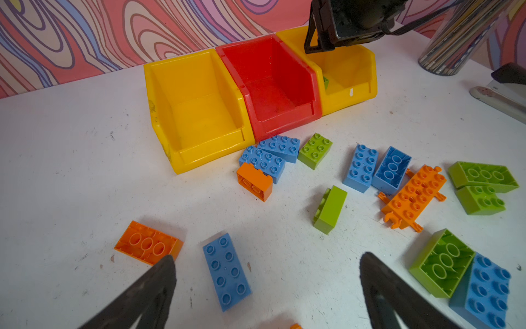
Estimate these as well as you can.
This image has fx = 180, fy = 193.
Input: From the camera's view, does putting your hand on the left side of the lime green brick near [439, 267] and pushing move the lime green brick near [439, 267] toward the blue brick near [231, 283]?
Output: No
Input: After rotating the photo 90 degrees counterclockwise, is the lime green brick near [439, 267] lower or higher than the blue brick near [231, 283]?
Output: Higher
